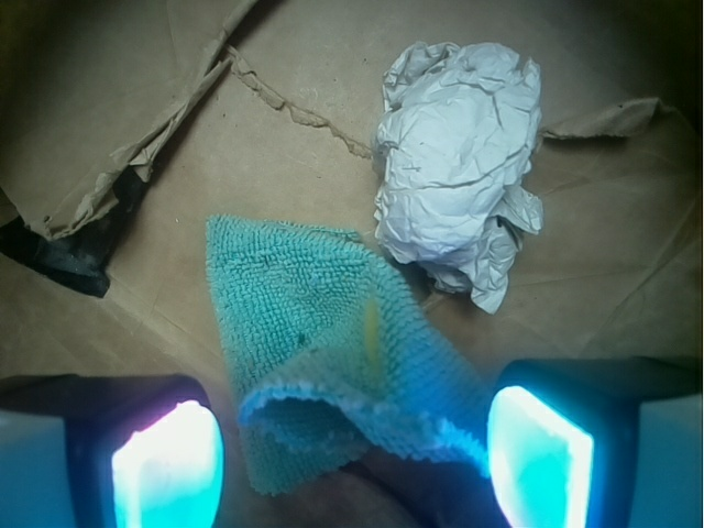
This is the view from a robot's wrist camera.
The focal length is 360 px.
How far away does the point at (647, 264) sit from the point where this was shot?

Approximately 4.1 inches

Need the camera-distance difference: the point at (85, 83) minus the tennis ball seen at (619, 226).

Not found

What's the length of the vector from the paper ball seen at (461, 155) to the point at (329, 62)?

Approximately 2.9 inches

